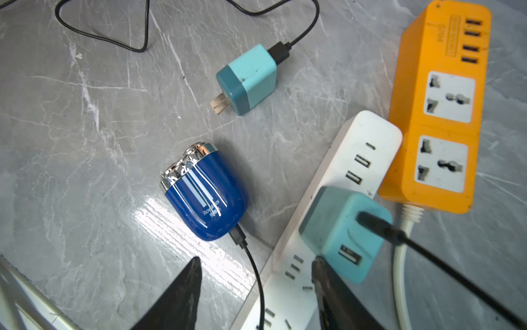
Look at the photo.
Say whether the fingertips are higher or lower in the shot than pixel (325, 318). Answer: higher
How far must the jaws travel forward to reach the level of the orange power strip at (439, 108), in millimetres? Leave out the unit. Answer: 81
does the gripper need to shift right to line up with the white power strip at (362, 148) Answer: yep
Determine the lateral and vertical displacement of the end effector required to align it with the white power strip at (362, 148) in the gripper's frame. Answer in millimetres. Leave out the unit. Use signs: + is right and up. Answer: (+82, +31)
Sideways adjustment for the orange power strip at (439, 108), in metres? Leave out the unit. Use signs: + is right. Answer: +0.137
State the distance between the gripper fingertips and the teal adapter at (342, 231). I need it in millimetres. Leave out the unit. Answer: 47
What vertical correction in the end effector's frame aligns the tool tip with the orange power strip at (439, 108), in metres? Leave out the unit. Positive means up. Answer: +0.058
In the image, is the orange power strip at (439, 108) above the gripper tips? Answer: yep
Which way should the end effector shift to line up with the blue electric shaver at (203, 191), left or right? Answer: left
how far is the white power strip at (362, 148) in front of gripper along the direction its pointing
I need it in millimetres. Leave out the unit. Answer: 73
